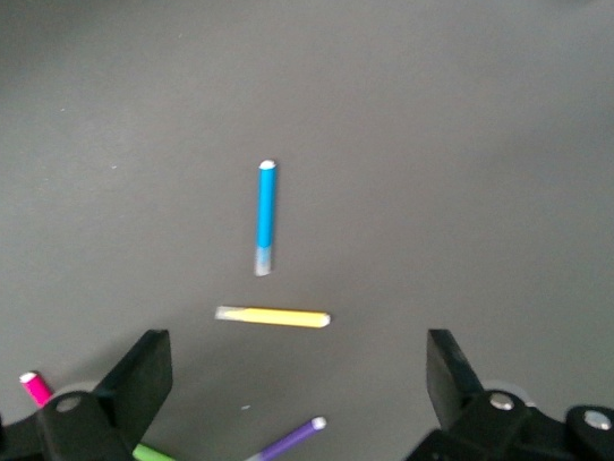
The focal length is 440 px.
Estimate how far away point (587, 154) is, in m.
0.47
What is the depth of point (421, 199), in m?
0.49
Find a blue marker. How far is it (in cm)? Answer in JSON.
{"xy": [266, 186], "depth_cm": 48.2}
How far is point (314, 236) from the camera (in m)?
0.50
